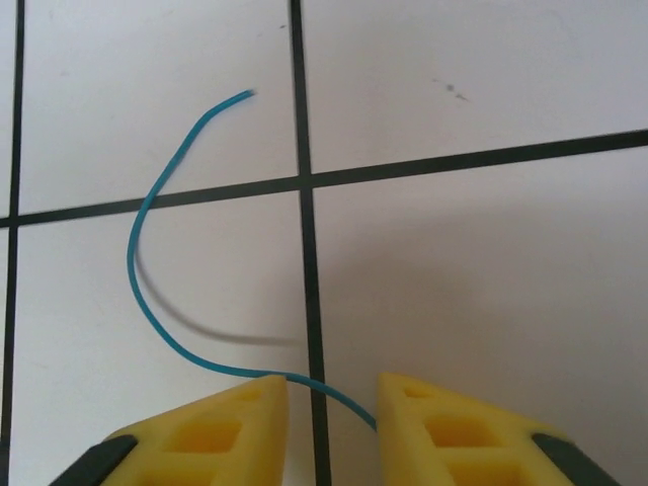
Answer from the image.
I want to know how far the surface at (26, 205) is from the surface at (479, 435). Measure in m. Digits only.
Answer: 0.146
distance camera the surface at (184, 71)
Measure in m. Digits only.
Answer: 0.120
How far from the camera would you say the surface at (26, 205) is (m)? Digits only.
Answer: 0.129
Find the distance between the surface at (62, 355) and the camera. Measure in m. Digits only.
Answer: 0.120
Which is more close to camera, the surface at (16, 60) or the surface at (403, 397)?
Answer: surface at (403, 397)
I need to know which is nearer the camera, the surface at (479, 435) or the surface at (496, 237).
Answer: surface at (479, 435)
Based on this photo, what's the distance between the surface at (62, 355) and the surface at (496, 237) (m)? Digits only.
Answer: 0.128
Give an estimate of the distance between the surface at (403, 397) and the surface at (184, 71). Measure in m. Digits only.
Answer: 0.109
